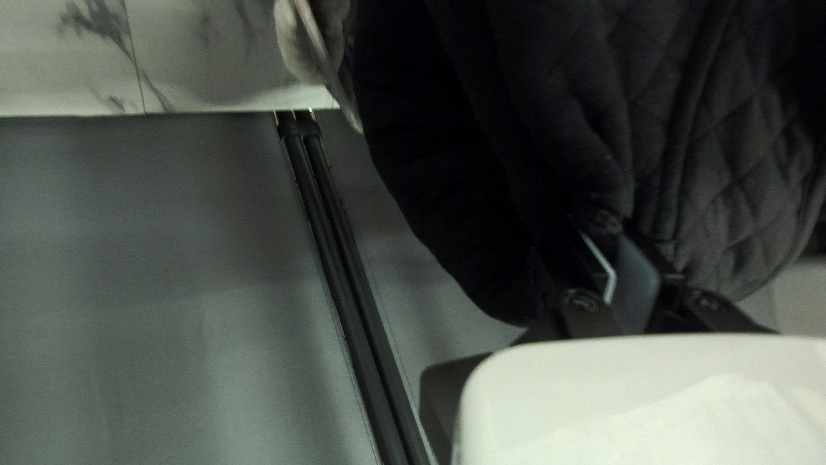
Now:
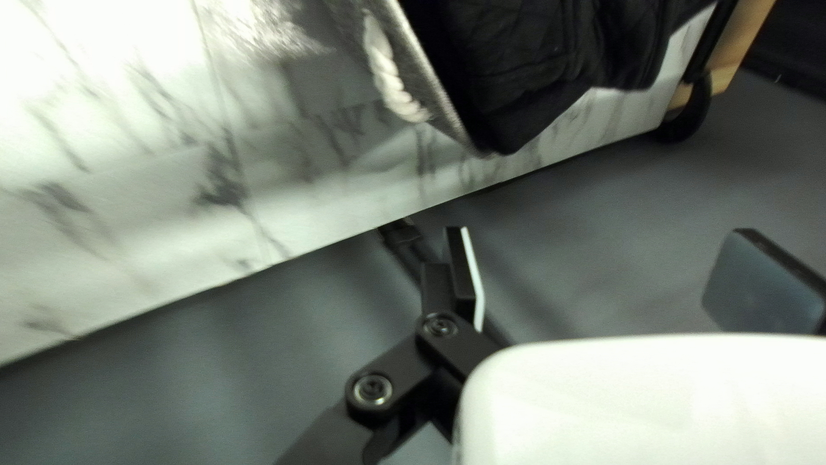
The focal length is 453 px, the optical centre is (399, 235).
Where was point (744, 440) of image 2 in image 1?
on the gripper
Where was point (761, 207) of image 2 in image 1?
hidden
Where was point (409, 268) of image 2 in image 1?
[294, 163]
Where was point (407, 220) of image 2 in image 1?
[310, 113]
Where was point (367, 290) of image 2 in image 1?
[245, 171]
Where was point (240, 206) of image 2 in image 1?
[121, 42]
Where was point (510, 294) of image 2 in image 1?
[380, 217]
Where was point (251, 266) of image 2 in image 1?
[124, 108]
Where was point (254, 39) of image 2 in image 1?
out of view
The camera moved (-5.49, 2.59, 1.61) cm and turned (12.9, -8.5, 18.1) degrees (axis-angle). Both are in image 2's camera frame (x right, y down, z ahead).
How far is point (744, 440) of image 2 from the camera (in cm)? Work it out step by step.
Match in image 1: it moves with the camera, so can't triangulate
Depth ≈ 6.2 cm
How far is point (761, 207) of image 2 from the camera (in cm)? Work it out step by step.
Match in image 1: hidden, so can't triangulate
Depth ≈ 60.2 cm
